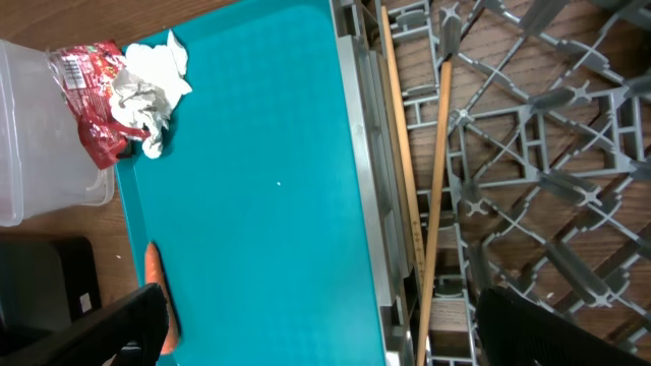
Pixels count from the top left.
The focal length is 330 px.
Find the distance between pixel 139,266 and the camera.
39.4 cm.
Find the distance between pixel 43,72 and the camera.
32.3 cm.
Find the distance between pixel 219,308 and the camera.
37.3 cm.
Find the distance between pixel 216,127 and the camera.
34.2 cm.
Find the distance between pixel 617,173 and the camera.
21.9 cm.
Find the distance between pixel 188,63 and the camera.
34.5 cm.
